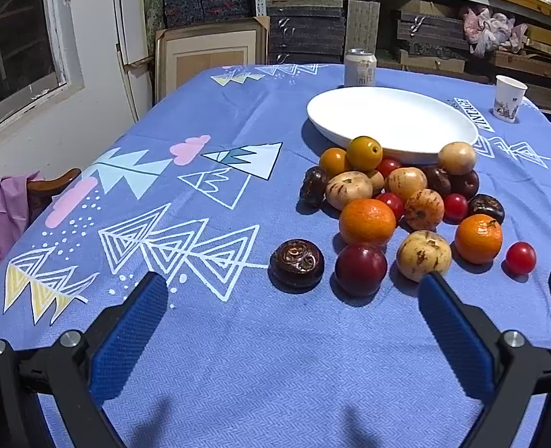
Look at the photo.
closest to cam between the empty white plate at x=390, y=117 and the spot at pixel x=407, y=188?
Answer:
spot at pixel x=407, y=188
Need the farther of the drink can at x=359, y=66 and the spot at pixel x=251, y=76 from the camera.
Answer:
spot at pixel x=251, y=76
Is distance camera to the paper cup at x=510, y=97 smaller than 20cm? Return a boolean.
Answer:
False
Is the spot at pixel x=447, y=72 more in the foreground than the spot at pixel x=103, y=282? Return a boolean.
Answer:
False
